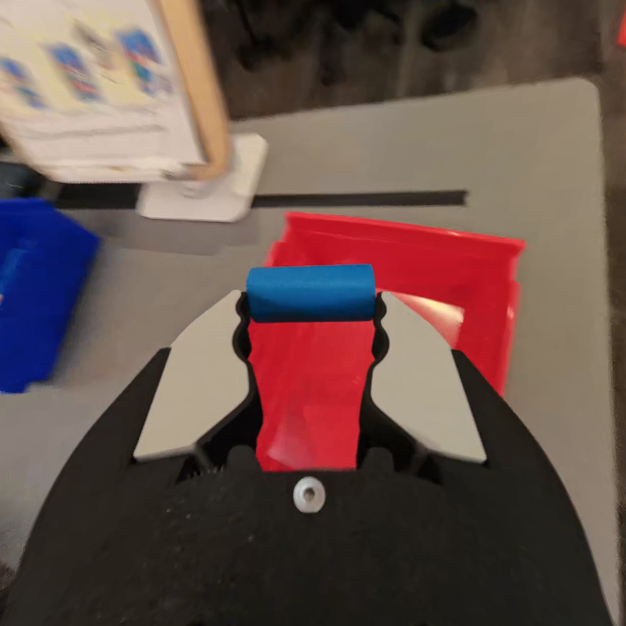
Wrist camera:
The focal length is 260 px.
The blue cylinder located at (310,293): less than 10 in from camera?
Yes
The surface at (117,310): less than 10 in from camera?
No
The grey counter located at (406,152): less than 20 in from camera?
Yes
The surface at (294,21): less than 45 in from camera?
No
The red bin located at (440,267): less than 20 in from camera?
Yes
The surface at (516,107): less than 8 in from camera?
No
